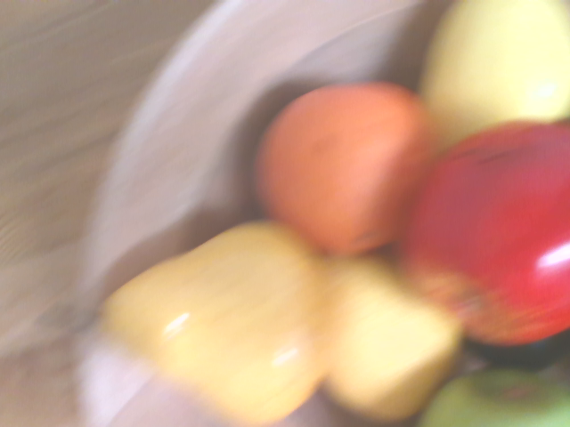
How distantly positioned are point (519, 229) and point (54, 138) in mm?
241

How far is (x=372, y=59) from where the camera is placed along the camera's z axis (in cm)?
27.1

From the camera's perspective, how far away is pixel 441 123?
0.812 feet

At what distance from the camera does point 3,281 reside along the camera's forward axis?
30.2cm

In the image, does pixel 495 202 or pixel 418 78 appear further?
pixel 418 78

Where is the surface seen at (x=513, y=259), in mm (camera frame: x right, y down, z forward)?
(79, 18, 189)

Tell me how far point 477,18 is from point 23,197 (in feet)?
0.819

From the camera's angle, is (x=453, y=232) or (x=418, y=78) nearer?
(x=453, y=232)

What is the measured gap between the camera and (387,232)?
23.7 cm

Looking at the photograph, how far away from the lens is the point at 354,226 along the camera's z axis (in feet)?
0.768

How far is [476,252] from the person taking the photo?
7.74 inches

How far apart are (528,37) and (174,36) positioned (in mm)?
177

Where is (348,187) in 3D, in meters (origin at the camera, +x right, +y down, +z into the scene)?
(0.027, -0.009, 0.229)

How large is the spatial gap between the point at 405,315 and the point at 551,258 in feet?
0.222

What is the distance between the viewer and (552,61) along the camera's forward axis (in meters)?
0.236

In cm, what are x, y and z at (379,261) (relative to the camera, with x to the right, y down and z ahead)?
(4.2, 2.4, 24.2)

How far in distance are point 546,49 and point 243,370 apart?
0.188 metres

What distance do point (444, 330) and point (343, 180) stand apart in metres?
0.079

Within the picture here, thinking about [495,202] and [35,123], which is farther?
[35,123]

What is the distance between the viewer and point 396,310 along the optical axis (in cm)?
23.2

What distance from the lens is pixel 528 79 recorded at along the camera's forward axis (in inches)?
9.23
